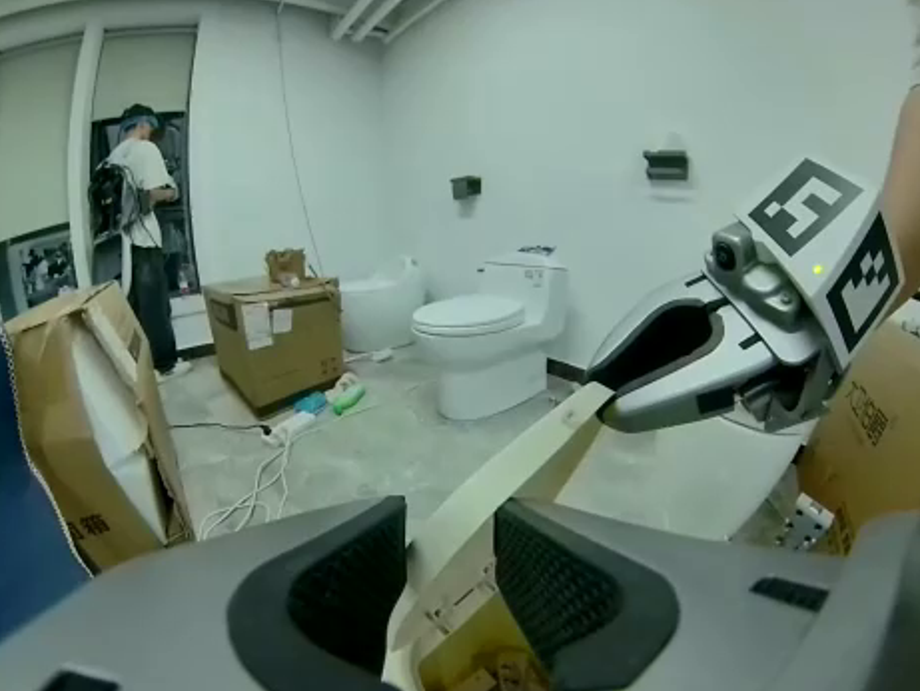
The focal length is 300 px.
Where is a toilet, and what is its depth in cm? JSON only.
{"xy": [481, 342], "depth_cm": 110.3}
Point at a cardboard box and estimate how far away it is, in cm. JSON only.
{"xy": [278, 338], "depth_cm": 120.6}
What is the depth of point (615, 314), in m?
1.38
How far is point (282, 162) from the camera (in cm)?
194.7
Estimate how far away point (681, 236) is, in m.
1.07
